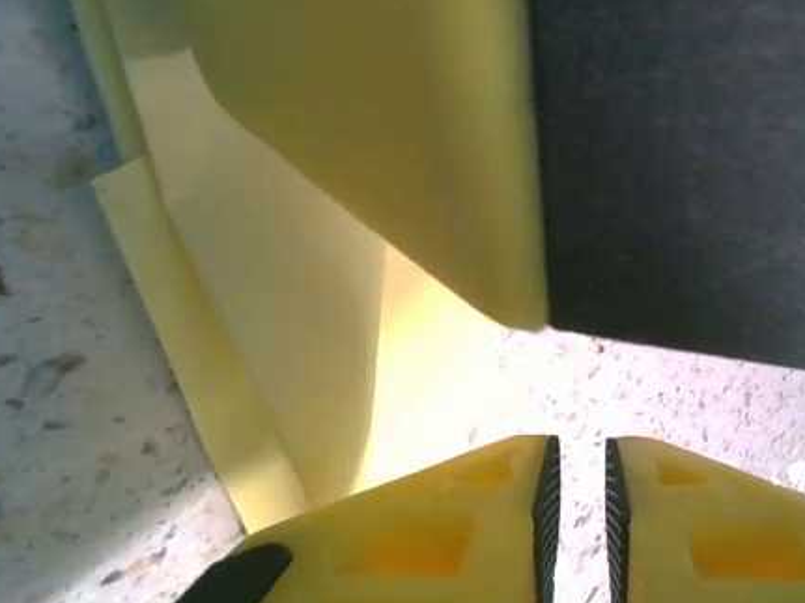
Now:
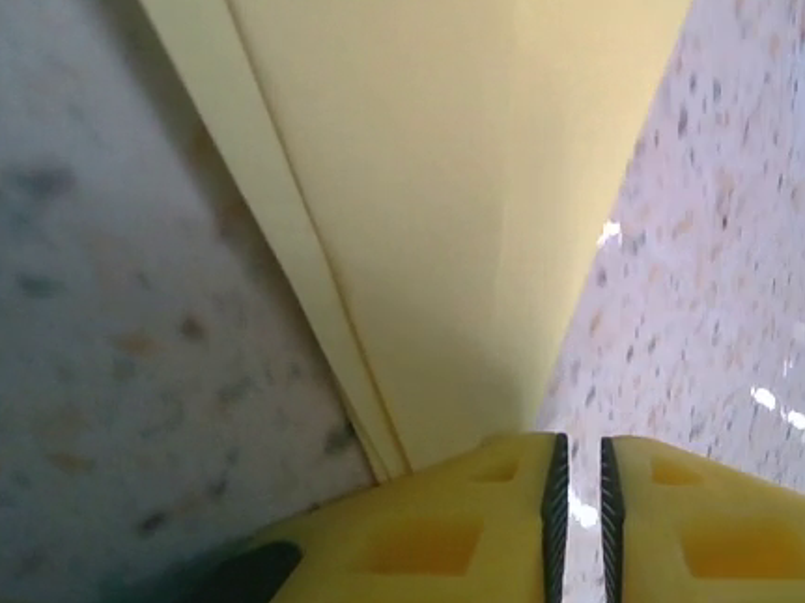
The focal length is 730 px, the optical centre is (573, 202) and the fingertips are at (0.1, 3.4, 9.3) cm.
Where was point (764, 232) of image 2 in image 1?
[646, 354]
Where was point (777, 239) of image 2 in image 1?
[661, 359]
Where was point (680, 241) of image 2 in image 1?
[556, 366]
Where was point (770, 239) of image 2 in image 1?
[652, 360]
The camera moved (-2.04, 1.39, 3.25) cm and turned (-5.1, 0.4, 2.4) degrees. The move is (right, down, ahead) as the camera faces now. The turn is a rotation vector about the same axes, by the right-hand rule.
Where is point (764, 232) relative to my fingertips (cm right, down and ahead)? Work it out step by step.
Same point in image 1: (646, 354)
Lens distortion: small
Corrected for the turn = (646, 354) rotated by (5.1, -0.4, -2.4) degrees = (645, 284)
Shift in x = 645 - 764 = -119 px
Pixels from centre = 645 - 573 = 72 px
Depth = (focal length × move right - pixels from centre × move ahead) / shift = (730 × (-2.04) - 72 × 3.25) / (-119) = (-1489.2 - 234) / (-119) = -1723.2 / (-119) = 14.5 cm
Right of the camera = (x - centre x) × depth / focal length = (764 - 573) × 14.5 / 730 = 3.8 cm
Down from the camera = (y - centre y) × depth / focal length = (232 - 202) × 14.5 / 730 = 0.6 cm
From the fingertips = (right, down, depth) - fingertips = (3.8, 0.6, 14.5) - (0.1, 3.4, 9.3) = (3.7, -2.8, 5.2) cm
Would closing now pinch that exact spot? no
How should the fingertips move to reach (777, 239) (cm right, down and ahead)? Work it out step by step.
Same point in image 1: (661, 359)
Lens distortion: small
Corrected for the turn = (661, 359) rotated by (5.1, -0.4, -2.4) degrees = (660, 288)
Shift in x = 660 - 777 = -117 px
Pixels from centre = 660 - 573 = 87 px
Depth = (focal length × move right - pixels from centre × move ahead) / shift = (730 × (-2.04) - 87 × 3.25) / (-117) = (-1489.2 - 282.75) / (-117) = -1771.95 / (-117) = 15.1 cm
Right of the camera = (x - centre x) × depth / focal length = (777 - 573) × 15.1 / 730 = 4.2 cm
Down from the camera = (y - centre y) × depth / focal length = (239 - 202) × 15.1 / 730 = 0.8 cm
From the fingertips = (right, down, depth) - fingertips = (4.2, 0.8, 15.1) - (0.1, 3.4, 9.3) = (4.1, -2.6, 5.8) cm
Would closing now pinch that exact spot? no
